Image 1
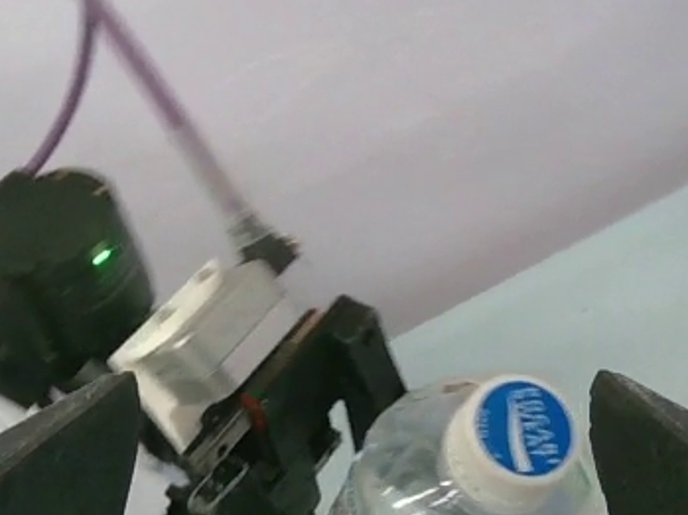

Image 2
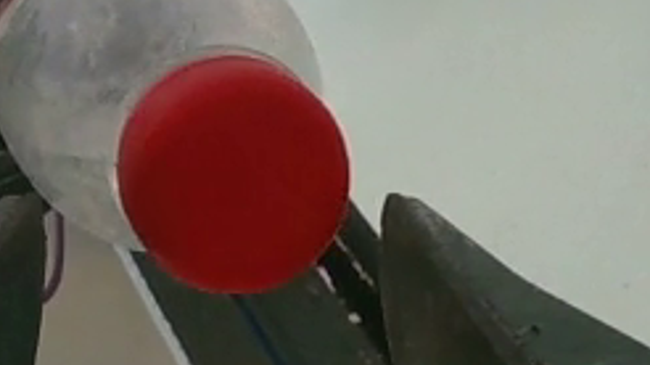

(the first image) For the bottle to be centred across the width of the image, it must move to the left.
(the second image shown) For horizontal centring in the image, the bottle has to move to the right.
